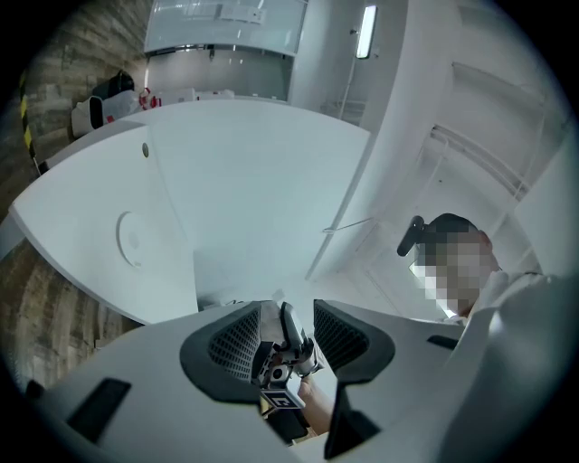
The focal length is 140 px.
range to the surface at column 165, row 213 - 541 millimetres
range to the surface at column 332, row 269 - 2708 millimetres
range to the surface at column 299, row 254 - 1757 millimetres
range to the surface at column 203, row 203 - 748 millimetres
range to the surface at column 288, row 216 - 1174 millimetres
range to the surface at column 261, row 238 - 1206 millimetres
